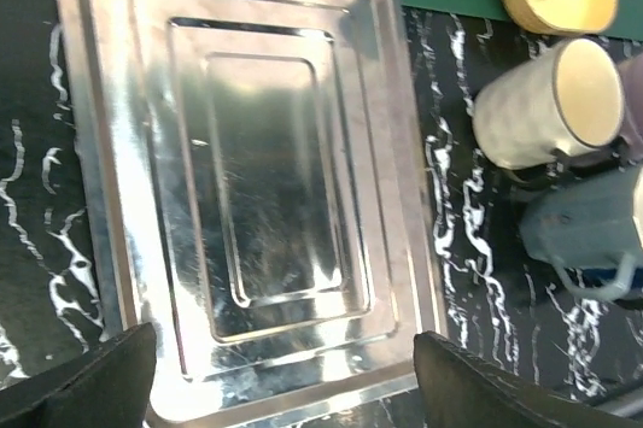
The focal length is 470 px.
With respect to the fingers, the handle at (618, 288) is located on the right.
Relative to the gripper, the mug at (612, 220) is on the right.
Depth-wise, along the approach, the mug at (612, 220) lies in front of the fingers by 18.4 centimeters.
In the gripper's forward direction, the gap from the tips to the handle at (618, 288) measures 14.0 centimeters.
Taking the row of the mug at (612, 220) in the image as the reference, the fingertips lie below it.
